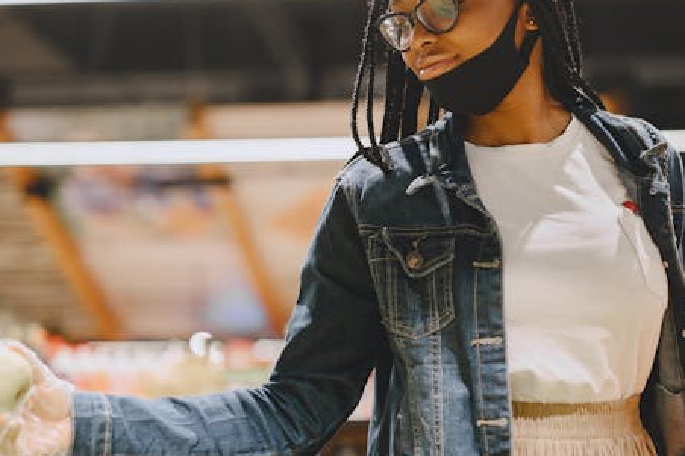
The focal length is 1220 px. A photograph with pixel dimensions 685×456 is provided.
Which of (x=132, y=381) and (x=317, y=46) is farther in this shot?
(x=317, y=46)

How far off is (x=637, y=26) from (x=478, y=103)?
8.64m

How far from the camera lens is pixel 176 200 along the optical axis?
8187mm

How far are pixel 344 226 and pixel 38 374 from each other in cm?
57

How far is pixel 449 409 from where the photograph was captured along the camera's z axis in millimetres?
1654

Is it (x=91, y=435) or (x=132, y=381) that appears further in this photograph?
(x=132, y=381)

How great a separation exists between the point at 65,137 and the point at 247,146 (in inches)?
58.6

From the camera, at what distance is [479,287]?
1690 millimetres

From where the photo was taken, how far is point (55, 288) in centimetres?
842

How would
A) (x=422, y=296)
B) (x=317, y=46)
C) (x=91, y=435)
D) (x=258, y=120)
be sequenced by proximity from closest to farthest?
(x=91, y=435) < (x=422, y=296) < (x=258, y=120) < (x=317, y=46)

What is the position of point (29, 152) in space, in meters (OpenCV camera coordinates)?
(-1.85, -0.45, 7.18)

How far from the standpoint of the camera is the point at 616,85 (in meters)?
7.57

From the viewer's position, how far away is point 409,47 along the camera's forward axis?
5.47 feet

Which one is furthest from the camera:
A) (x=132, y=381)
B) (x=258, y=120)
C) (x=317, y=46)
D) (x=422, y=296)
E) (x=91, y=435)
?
(x=317, y=46)

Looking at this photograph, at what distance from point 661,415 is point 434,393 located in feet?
1.12

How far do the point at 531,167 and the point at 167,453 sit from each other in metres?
0.67

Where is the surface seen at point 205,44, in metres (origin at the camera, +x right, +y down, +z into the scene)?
(-1.08, -1.44, 9.57)

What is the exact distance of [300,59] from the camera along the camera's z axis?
930 cm

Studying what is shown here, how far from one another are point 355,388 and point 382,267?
193mm

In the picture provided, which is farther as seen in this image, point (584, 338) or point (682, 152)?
point (682, 152)

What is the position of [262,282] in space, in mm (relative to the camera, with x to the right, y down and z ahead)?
(-563, 386, 8595)

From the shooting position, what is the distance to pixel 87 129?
7.87 m

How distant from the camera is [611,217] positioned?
173 centimetres
